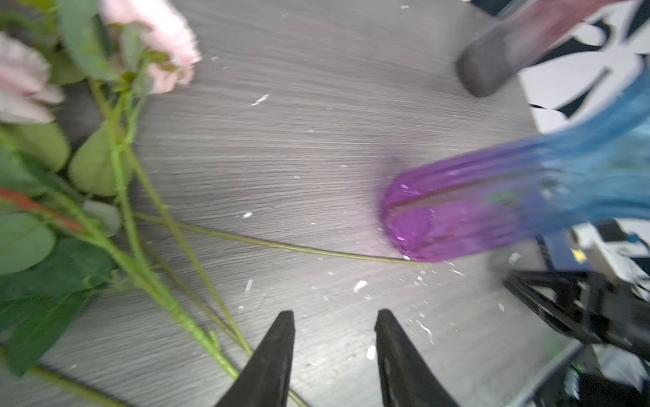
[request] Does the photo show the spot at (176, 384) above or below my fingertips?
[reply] Below.
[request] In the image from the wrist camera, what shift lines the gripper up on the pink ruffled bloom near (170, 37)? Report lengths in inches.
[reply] Left by 4.8 inches / up by 4.3 inches.
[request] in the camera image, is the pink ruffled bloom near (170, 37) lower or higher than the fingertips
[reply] Higher.
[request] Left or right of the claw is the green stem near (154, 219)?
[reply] Left.
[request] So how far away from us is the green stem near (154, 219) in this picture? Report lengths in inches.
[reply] 6.8 inches.
